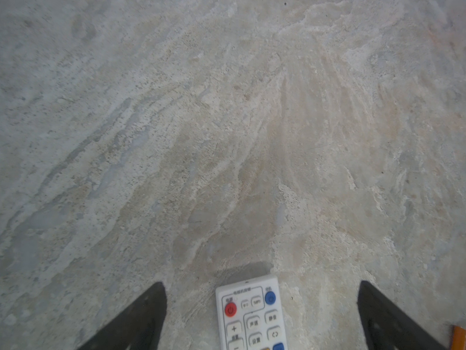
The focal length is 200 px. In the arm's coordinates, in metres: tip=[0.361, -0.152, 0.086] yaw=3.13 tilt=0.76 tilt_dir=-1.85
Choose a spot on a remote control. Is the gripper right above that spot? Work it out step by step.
Remote control: at (247, 300)
Where the gripper would land: (238, 268)
Offset right in the image ≈ 0.005 m
Offset up in the image ≈ -0.019 m
Image right, in the arm's axes = (cos(yaw), sin(yaw)) = (cos(3.13), sin(3.13)) = (-1.000, 0.012)
Image up, in the arm's axes = (-sin(yaw), cos(yaw)) = (-0.012, -1.000)
Move = offset right * image right + offset up * image up = 0.005 * (-1.000, 0.012) + (-0.019) * (-0.012, -1.000) = (-0.005, 0.019) m
New position = tip + move = (0.361, -0.152) + (-0.005, 0.019) = (0.356, -0.133) m
Distance to move = sqrt((-0.005)^2 + 0.019^2) = 0.01965 m
Lined up (within 0.02 m)? 0.01965 < 0.02, so yes
